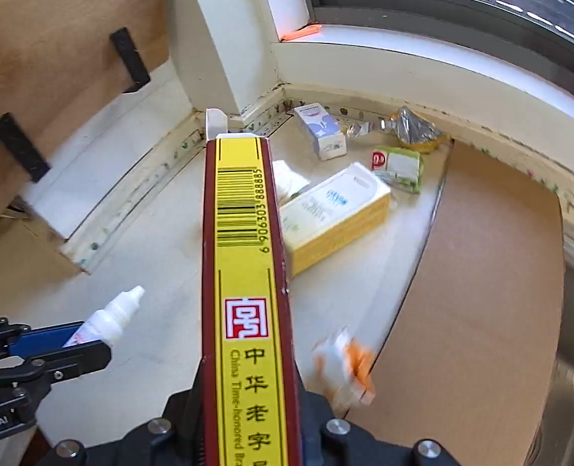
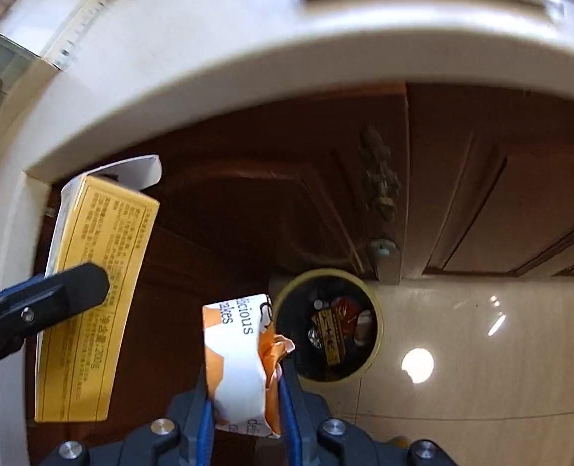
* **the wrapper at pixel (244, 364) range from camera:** 3.7 inches
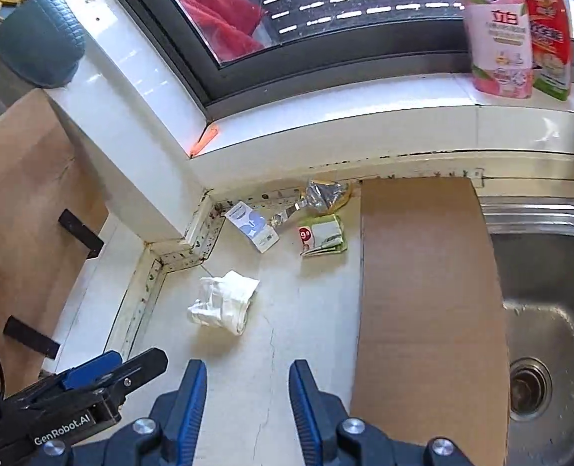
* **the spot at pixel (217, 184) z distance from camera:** 20.2 inches
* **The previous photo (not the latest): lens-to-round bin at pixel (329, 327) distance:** 29.9 inches
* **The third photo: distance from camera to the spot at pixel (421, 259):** 13.2 inches
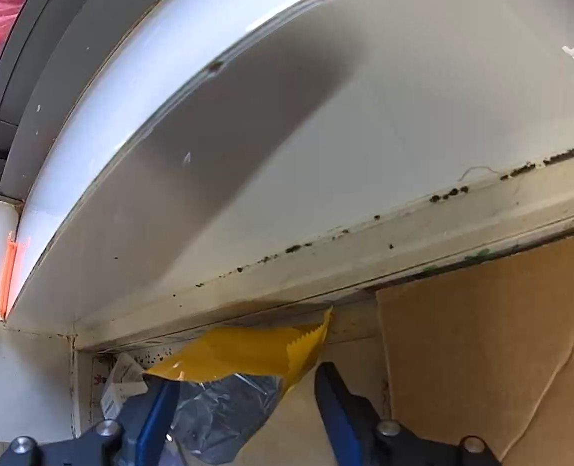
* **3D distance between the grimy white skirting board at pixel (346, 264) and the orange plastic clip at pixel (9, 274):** 9.5 inches
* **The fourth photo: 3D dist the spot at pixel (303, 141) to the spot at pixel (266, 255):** 2.3 inches
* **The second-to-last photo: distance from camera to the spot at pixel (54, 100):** 10.3 inches
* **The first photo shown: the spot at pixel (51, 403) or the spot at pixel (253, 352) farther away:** the spot at pixel (51, 403)
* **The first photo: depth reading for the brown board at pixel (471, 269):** 9.6 inches
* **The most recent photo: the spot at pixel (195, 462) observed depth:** 6.0 inches
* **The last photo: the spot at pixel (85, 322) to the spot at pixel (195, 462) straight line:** 5.0 inches
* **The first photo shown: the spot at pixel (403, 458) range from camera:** 2.5 inches
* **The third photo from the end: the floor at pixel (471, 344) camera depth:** 26.9 inches
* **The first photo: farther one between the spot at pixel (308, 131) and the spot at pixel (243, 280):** the spot at pixel (308, 131)
